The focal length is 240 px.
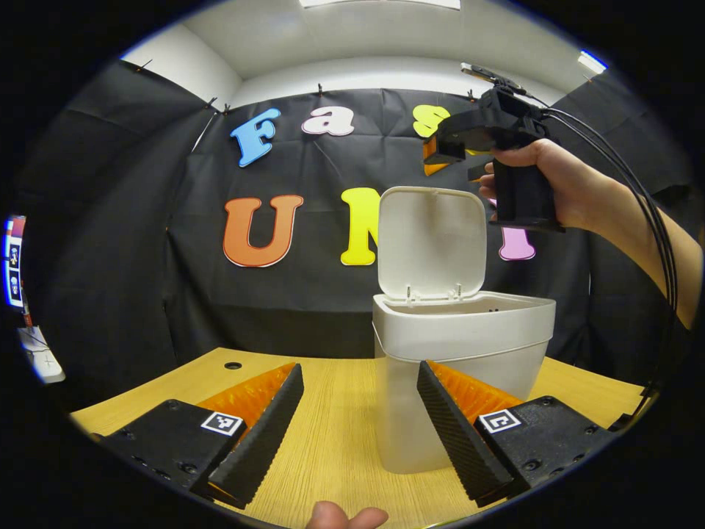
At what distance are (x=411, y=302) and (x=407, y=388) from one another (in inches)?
7.20

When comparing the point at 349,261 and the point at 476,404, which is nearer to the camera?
the point at 476,404

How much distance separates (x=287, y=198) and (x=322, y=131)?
360 mm

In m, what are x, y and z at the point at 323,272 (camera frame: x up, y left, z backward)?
(-0.030, 0.091, -0.728)

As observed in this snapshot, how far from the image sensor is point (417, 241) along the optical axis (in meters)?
0.340

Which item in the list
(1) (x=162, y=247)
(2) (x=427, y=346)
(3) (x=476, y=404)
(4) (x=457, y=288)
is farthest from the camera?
(1) (x=162, y=247)

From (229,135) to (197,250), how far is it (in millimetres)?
604

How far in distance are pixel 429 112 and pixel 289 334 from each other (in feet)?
3.799

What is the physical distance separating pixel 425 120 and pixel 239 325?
1157 mm

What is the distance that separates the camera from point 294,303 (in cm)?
71.5

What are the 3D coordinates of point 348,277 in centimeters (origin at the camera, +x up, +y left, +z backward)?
(-4.5, 1.3, -72.6)

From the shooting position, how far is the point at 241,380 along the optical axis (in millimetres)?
446

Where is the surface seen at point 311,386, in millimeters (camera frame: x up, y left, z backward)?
(-312, 98, -462)

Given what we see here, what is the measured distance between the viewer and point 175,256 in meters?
0.701

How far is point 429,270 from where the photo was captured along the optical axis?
1.129ft

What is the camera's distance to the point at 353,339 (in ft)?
2.290

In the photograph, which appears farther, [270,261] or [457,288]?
[270,261]

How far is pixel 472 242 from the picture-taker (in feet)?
1.107

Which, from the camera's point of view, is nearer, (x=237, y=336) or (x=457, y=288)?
(x=457, y=288)

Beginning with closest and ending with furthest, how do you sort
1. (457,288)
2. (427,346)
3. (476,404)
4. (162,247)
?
1. (476,404)
2. (427,346)
3. (457,288)
4. (162,247)

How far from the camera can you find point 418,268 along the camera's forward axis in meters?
0.344

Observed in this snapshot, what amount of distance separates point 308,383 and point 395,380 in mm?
383

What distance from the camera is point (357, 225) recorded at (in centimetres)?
74.2
